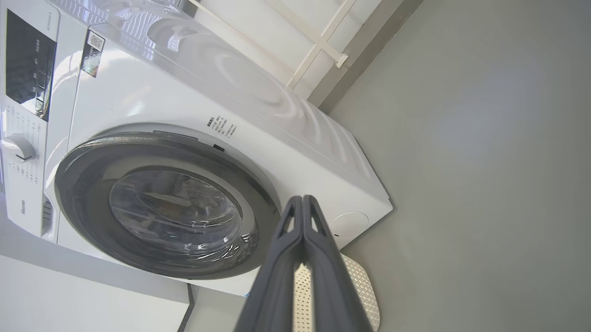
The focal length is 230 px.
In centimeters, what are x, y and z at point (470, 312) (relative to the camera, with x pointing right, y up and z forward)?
(28.4, -24.2, 34.9)

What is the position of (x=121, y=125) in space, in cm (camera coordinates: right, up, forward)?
(-25.5, 5.5, 33.2)

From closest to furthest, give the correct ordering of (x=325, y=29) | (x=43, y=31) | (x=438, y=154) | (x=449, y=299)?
(x=43, y=31)
(x=449, y=299)
(x=438, y=154)
(x=325, y=29)

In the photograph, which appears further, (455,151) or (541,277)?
(455,151)

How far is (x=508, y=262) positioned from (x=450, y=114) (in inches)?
14.03

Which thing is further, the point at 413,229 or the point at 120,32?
the point at 413,229

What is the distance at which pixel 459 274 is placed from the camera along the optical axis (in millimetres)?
389

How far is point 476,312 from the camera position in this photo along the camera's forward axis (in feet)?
1.122

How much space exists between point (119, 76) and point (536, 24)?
2.608ft

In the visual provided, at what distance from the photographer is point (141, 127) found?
33.6 cm

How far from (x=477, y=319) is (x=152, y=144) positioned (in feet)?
1.833

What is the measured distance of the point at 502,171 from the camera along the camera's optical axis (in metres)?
0.403

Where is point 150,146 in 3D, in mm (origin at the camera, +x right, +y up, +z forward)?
(-207, 22, 327)

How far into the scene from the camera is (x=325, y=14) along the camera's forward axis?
0.991 meters

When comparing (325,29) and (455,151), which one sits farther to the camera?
(325,29)

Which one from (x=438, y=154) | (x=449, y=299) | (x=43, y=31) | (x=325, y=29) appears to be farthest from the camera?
(x=325, y=29)

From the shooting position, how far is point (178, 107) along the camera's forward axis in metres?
0.330

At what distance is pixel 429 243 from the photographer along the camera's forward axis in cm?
45.9

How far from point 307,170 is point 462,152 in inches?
13.67

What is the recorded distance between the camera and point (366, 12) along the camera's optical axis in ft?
3.311

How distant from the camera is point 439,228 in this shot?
456 millimetres

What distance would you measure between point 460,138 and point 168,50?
59.9cm

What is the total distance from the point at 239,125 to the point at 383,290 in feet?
1.532
